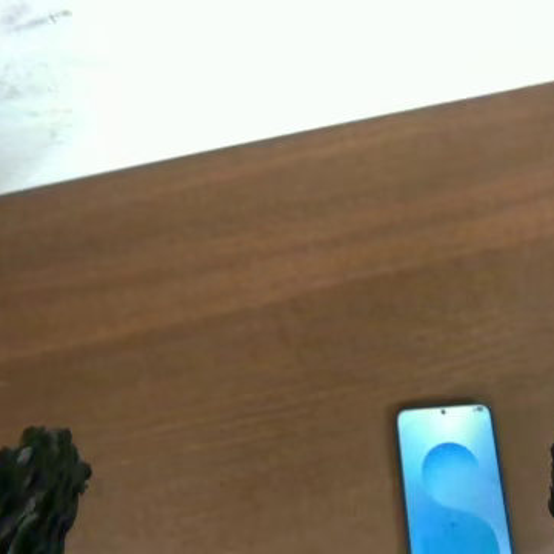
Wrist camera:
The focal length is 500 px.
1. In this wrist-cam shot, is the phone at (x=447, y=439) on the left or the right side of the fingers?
To line up with the phone at (x=447, y=439), the gripper must shift right.
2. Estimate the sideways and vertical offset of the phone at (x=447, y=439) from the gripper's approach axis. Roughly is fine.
In the end effector's frame, pointing the fingers straight at the phone at (x=447, y=439) calls for a shift of 4 in right and 8 in down.
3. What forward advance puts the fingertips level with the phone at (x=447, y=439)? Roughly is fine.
For the fingertips to be even with the phone at (x=447, y=439), the arm must advance 9 in.
